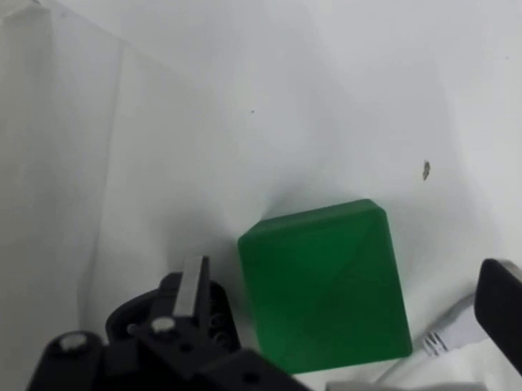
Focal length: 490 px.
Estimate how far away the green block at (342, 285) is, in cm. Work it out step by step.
Real size ≈ 5.3 cm
Opposite edges: (249, 304), (398, 275)
Size in pixels = sqrt((398 - 249)^2 + (304 - 275)^2) = 152 px
Distance from the camera = focal length * real size / size in pixels = 490 * 5.3 / 152 = 17.1 cm
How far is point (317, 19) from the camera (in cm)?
20.2
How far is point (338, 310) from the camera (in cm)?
17.2
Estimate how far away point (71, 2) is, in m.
0.22
